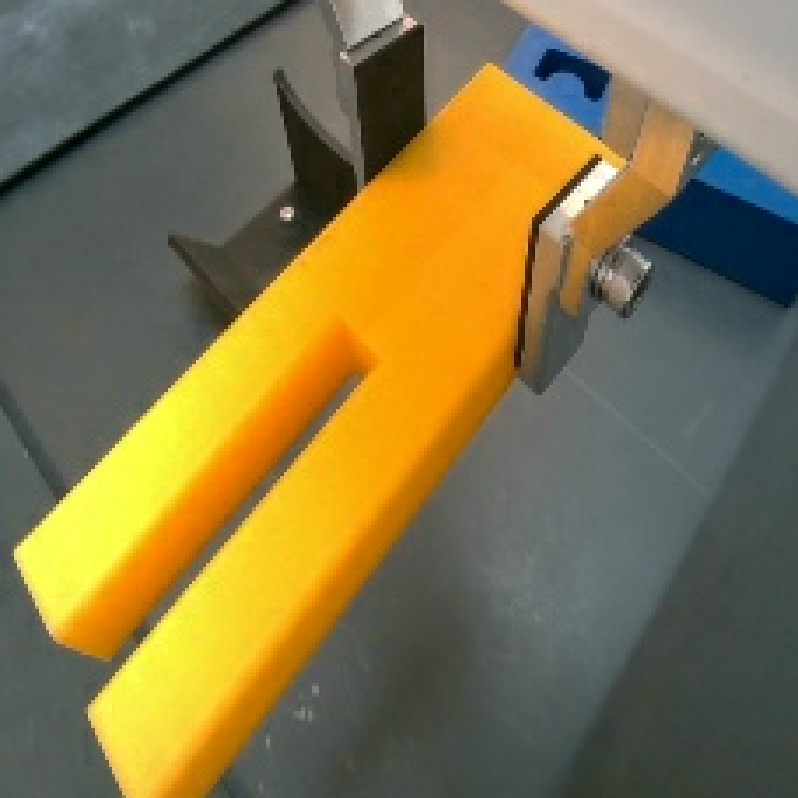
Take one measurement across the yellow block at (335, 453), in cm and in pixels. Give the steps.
Real size: about 5.8 cm
Endpoints: (206, 354), (412, 512)
Size in the image = sqrt((412 - 206)^2 + (512 - 354)^2) = 260 px
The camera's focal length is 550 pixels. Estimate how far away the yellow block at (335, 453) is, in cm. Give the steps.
Distance from the camera = focal length * real size / size in the image = 550 * 5.8 / 260 = 12.3 cm
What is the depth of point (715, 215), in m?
0.352
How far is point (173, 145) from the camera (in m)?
0.444
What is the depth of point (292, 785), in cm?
24.9
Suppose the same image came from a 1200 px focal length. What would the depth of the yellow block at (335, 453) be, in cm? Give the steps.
Distance from the camera = focal length * real size / size in the image = 1200 * 5.8 / 260 = 26.8 cm
